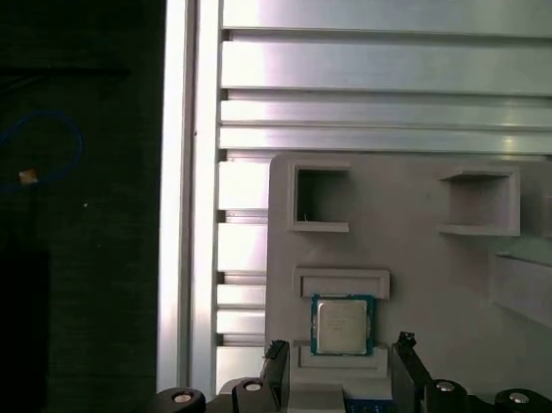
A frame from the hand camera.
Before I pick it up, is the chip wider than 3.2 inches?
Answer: No.
